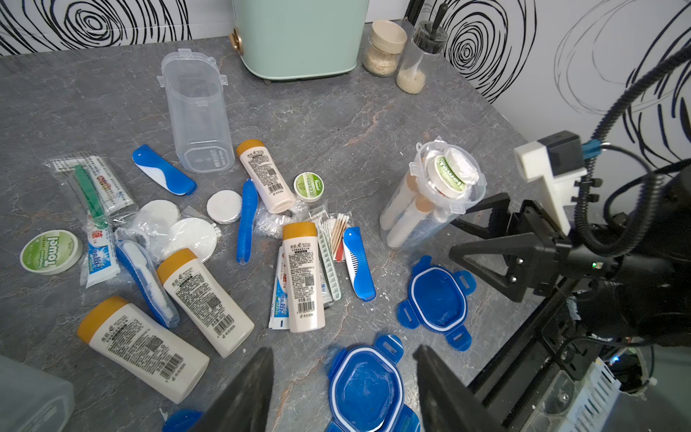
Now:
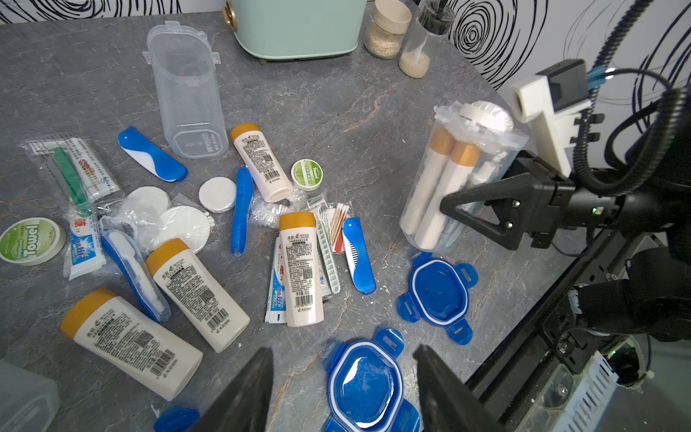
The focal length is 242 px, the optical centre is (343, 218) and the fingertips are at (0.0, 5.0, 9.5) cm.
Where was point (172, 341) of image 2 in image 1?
[180, 345]
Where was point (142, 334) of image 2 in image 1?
[152, 339]
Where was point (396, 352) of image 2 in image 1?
[396, 358]
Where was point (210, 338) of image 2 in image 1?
[216, 344]
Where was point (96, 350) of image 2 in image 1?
[109, 354]
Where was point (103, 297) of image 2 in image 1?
[116, 304]
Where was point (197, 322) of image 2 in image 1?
[204, 328]
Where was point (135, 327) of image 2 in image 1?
[146, 332]
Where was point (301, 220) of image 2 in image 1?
[303, 230]
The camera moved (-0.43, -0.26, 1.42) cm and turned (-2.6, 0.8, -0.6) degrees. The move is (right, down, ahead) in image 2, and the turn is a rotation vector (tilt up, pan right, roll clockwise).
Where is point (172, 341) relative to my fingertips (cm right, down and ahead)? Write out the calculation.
Match in image 1: (180, 345)
Lens distortion: small
Corrected for the turn = (180, 345) rotated by (2.6, -0.8, 0.6) degrees = (177, 331)
Parallax in y = 331 - 341 = -10 px
Pixels from centre = 331 - 218 = 113 px
Depth = (focal length × move down - pixels from centre × move ahead) / parallax = (242 × (-0.26) - 113 × 1.42) / (-10) = (-62.92 - 160.46) / (-10) = -223.38 / (-10) = 22.3 cm
Right of the camera ≈ -15.8 cm
Down from the camera ≈ 10.6 cm
Offset = (right, down, depth) - fingertips = (-15.8, 10.6, 22.3) - (0.0, 5.0, 9.5) = (-15.8, 5.6, 12.8) cm
Between the fingers? no
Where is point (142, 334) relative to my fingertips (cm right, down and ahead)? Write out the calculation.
Match in image 1: (152, 339)
Lens distortion: small
Corrected for the turn = (152, 339) rotated by (2.6, -0.8, 0.6) degrees = (149, 325)
Parallax in y = 325 - 334 = -9 px, too small to triangulate
Depth by eye ≈ 22.0 cm
Right of the camera ≈ -18.3 cm
Down from the camera ≈ 9.9 cm
Offset = (right, down, depth) - fingertips = (-18.3, 9.9, 22.0) - (0.0, 5.0, 9.5) = (-18.3, 4.9, 12.5) cm
Between the fingers? no
